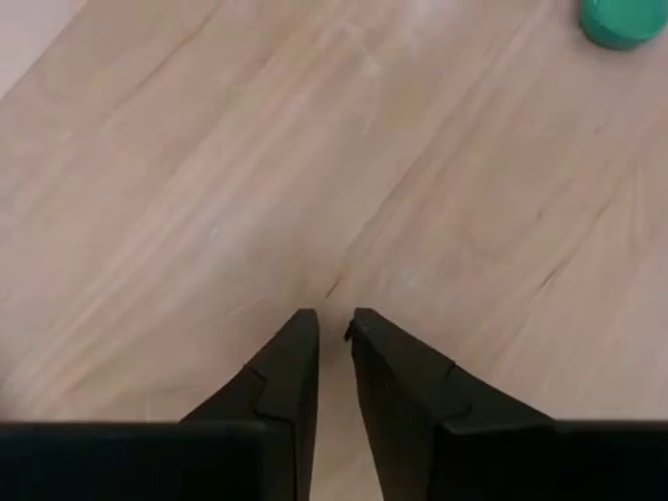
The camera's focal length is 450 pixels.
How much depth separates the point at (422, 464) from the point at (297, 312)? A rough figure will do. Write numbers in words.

four centimetres

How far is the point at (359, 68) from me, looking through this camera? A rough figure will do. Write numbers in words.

twelve centimetres

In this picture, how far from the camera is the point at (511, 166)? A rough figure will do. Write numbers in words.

twelve centimetres

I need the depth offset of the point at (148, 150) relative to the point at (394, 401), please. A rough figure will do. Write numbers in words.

four centimetres

